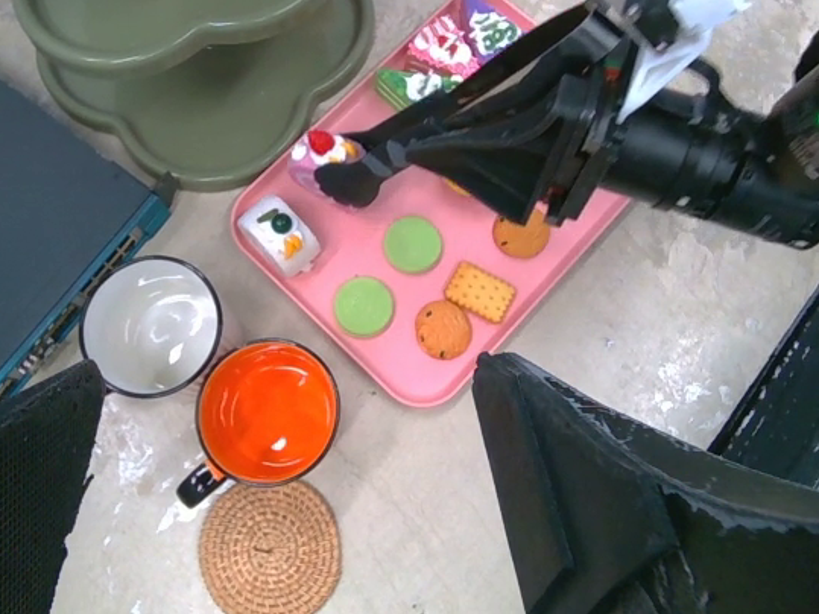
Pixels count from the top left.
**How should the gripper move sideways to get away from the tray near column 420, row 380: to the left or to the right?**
left

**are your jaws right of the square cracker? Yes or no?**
No

